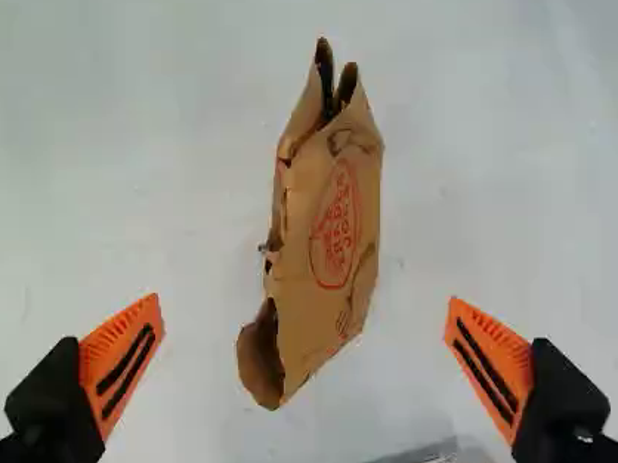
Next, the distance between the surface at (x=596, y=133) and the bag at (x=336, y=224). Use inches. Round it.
22
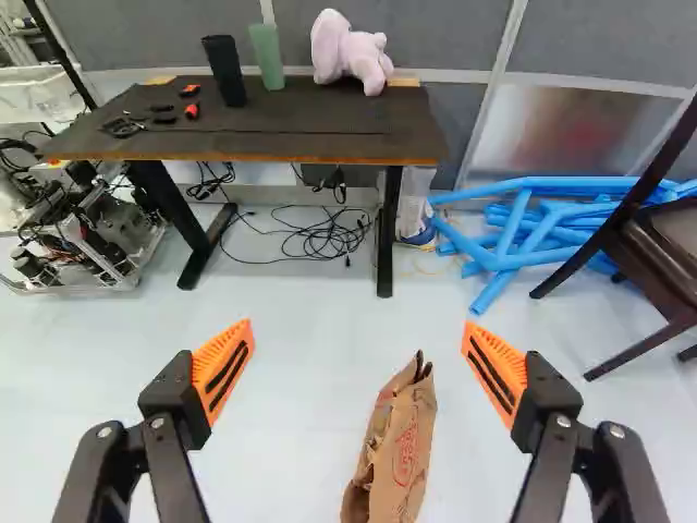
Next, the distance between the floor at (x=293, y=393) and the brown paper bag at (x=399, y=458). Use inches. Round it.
17
